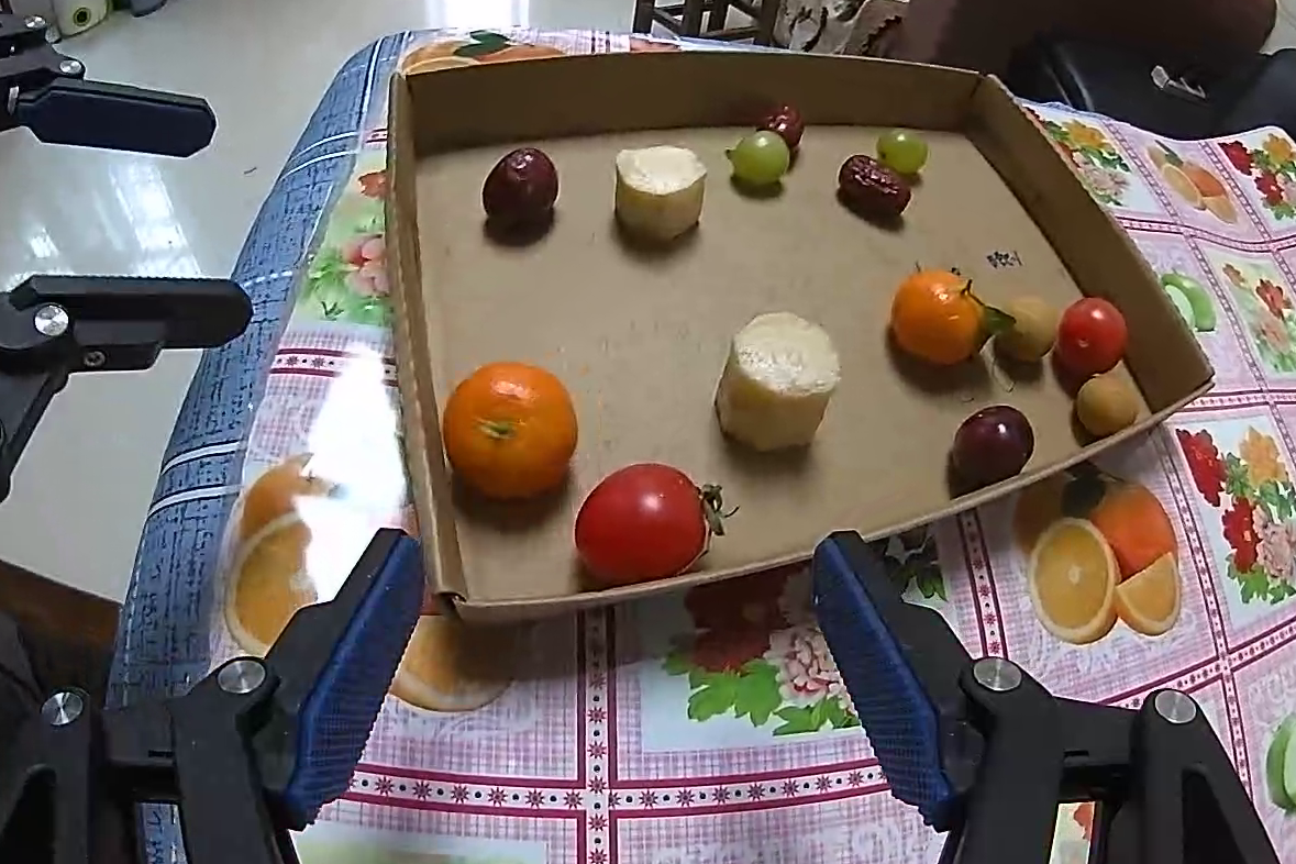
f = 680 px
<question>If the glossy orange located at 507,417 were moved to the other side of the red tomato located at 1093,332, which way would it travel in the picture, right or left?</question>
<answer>right</answer>
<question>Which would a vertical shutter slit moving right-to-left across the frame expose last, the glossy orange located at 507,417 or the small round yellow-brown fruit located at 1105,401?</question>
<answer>the glossy orange</answer>
